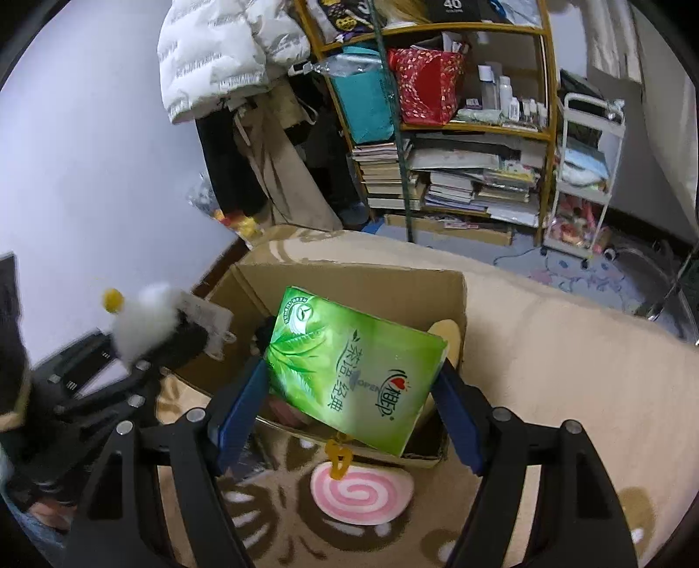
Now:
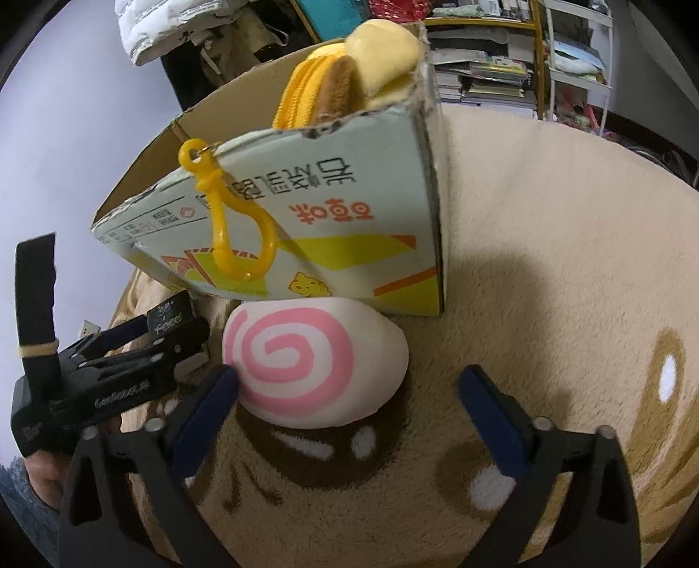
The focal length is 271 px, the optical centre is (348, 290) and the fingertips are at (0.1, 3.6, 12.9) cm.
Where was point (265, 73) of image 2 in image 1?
[336, 273]
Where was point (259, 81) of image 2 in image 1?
[329, 275]
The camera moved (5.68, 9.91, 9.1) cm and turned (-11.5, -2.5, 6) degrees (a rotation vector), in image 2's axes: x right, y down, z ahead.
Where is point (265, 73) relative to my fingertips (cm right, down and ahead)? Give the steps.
In image 1: (336, 273)
Lens distortion: too large to triangulate
Depth ~ 14.7 cm
Right of the camera ~ -6.3 cm
Down from the camera ~ -16.3 cm
From the fingertips = (right, down, depth) - fingertips = (-6.3, -16.3, 14.7) - (0.1, 3.6, 12.9) = (-6.4, -19.9, 1.8) cm
Between the fingers? no
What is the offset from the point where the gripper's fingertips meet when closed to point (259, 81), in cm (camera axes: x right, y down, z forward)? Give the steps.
In image 1: (329, 275)
Lens distortion: too large to triangulate
Depth ~ 15.3 cm
Right of the camera ~ -6.9 cm
Down from the camera ~ -16.1 cm
From the fingertips = (right, down, depth) - fingertips = (-6.9, -16.1, 15.3) - (0.1, 3.6, 12.9) = (-7.0, -19.7, 2.4) cm
Between the fingers? no
